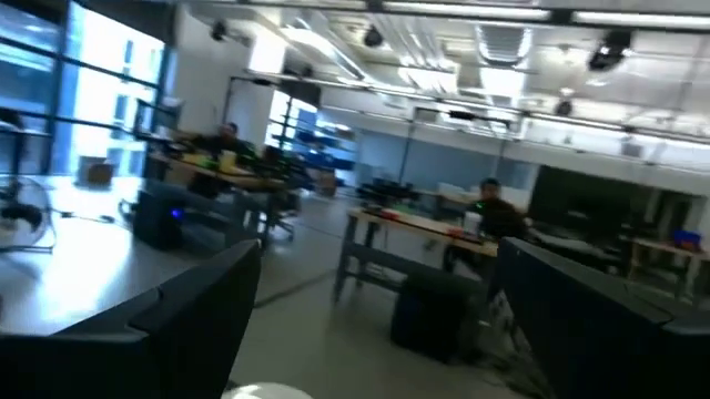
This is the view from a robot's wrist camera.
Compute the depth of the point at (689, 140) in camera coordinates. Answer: roughly 170.3in
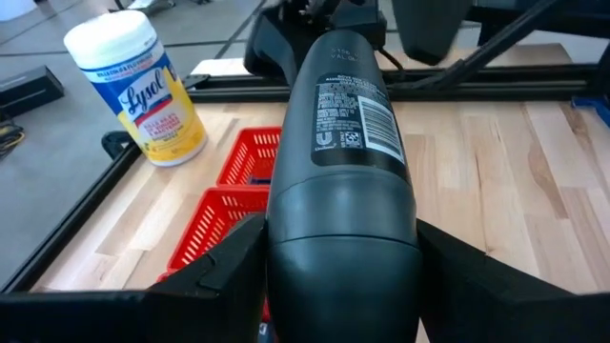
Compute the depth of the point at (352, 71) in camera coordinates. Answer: roughly 4.2in
